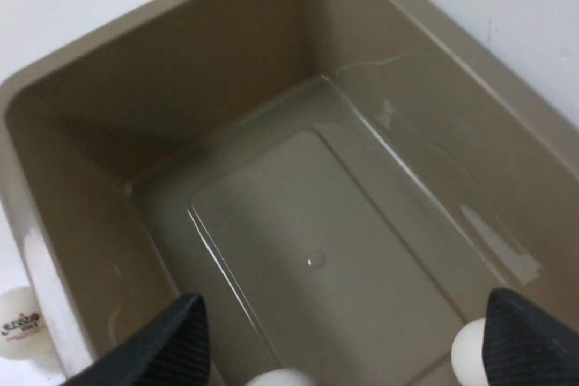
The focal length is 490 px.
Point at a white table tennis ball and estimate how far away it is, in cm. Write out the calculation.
Location: (14, 326)
Edge pixels: (1, 294), (25, 359)
Span in pixels = sqrt((25 - 1)**2 + (359 - 294)**2) = 69 px
True span ~ 3.7 cm
Depth = focal length * true span / span in pixels = 490 * 3.7 / 69 = 26.3 cm
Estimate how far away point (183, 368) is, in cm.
10.3
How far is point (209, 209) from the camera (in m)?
0.317
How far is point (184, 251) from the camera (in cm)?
30.5
